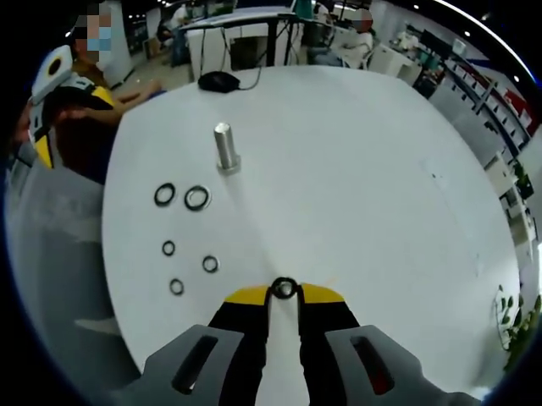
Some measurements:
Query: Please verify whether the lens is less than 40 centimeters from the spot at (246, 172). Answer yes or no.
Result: yes
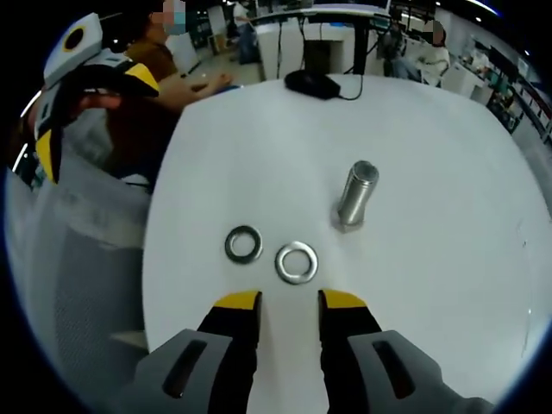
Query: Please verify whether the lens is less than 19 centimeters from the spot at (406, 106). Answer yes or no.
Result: no
